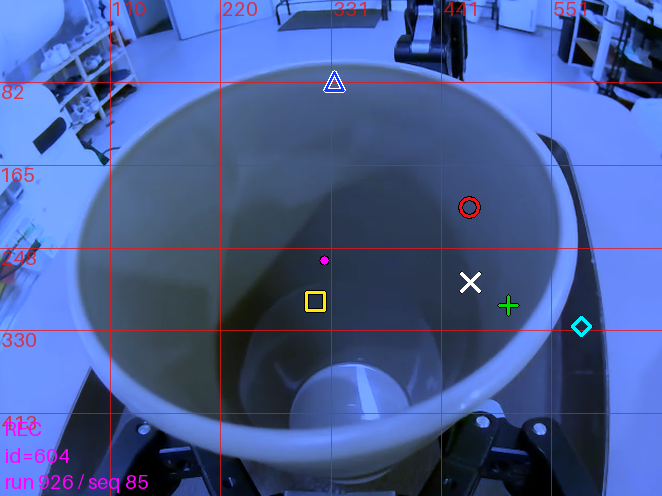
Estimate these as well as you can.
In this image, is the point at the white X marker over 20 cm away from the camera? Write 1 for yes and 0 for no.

0

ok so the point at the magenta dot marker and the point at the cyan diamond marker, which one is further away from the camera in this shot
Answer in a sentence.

I think the point at the cyan diamond marker.

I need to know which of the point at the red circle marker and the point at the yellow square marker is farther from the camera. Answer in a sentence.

The more distant is the point at the yellow square marker.

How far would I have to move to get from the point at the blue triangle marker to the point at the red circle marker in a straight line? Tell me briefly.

Just about 5.4 cm.

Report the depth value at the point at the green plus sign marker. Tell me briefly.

Approximately 8.6 cm.

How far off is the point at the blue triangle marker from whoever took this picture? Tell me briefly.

Estimated at 10.5 cm.

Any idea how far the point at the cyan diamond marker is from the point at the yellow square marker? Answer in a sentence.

The distance is about 15.7 cm.

